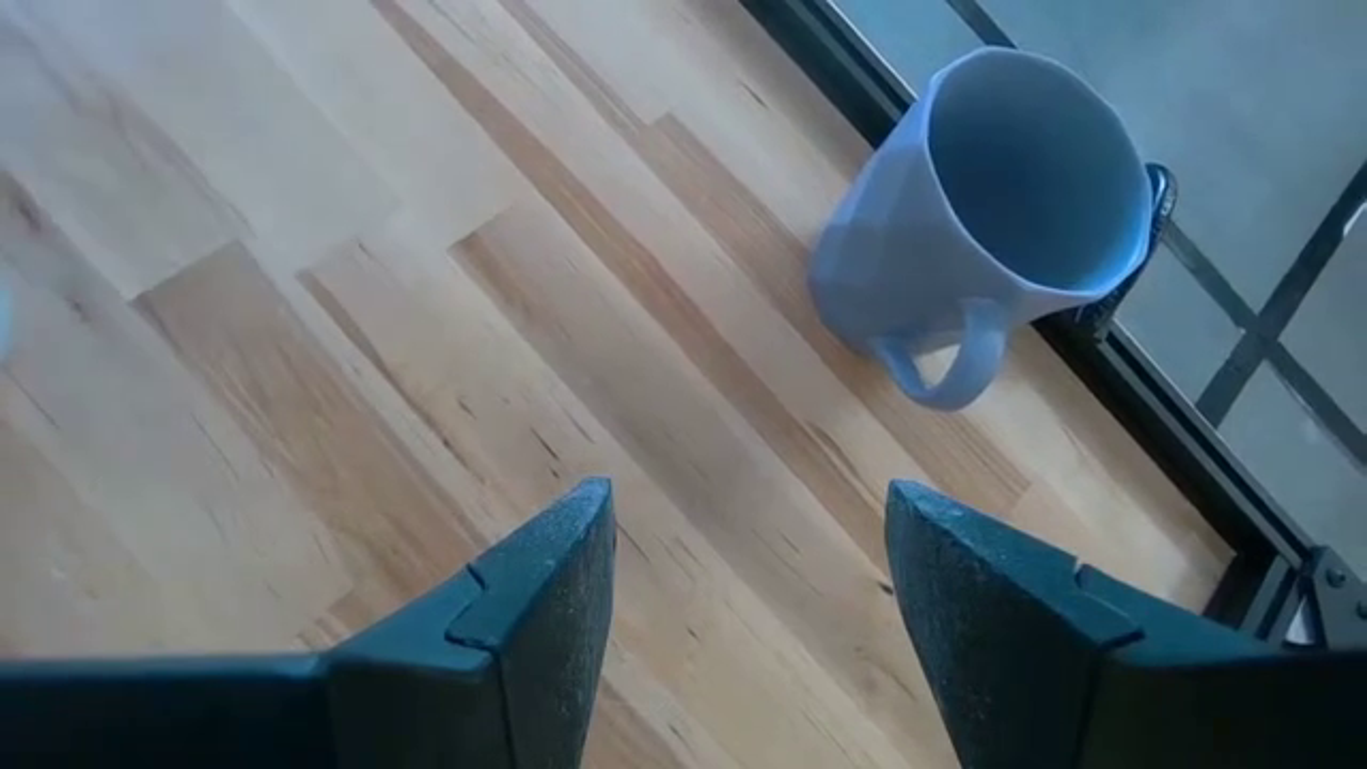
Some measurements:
- the purple mug at (996, 214) max extent (m): 0.115
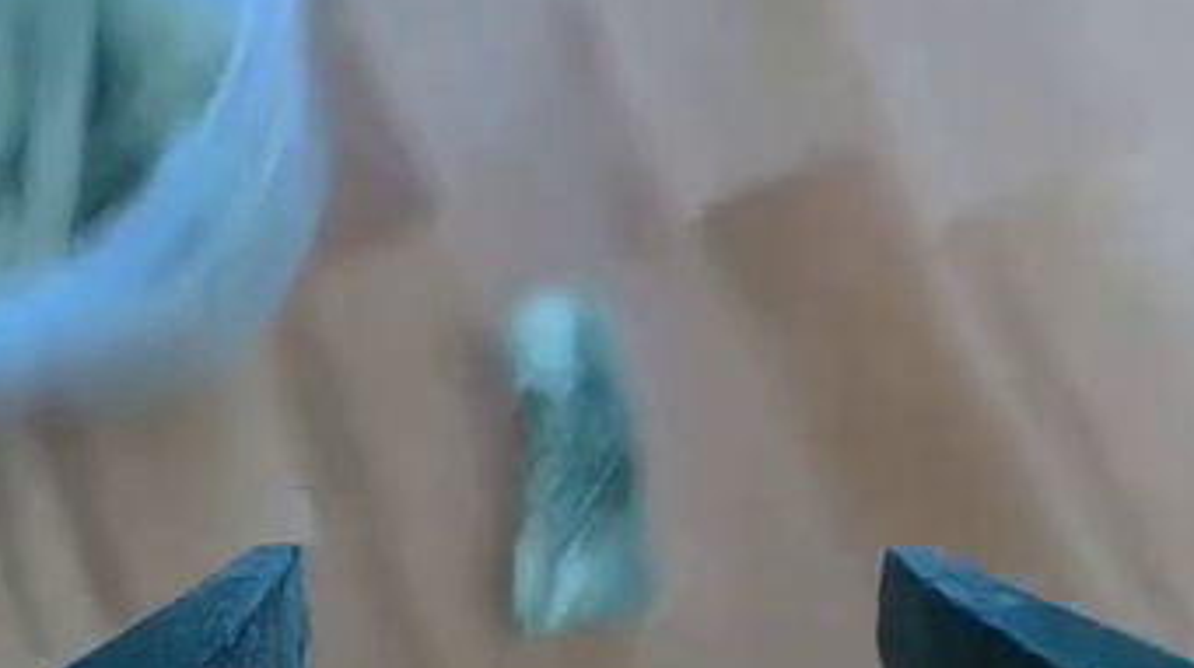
- the loose packet at (572, 463) max extent (m): 0.060
